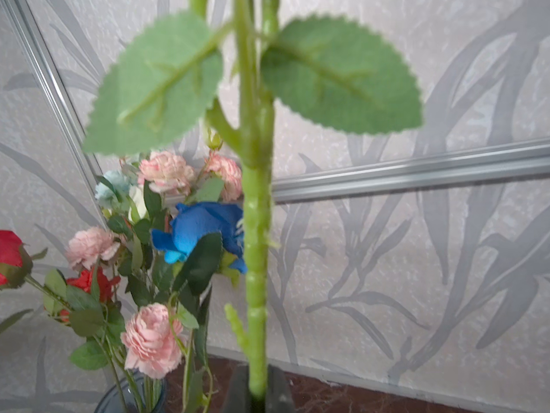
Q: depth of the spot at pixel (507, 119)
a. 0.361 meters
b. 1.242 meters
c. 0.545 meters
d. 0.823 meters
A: a
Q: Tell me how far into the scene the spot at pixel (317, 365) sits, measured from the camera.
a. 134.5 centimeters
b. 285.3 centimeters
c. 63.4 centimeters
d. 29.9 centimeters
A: c
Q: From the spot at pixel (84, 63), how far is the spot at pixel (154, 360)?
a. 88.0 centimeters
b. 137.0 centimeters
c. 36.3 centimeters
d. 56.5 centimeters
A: d
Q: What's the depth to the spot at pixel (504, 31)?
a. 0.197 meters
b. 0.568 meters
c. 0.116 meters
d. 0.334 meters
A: d
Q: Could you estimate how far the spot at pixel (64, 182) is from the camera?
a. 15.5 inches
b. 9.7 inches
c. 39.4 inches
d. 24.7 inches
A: d
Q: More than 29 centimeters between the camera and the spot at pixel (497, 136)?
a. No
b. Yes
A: b
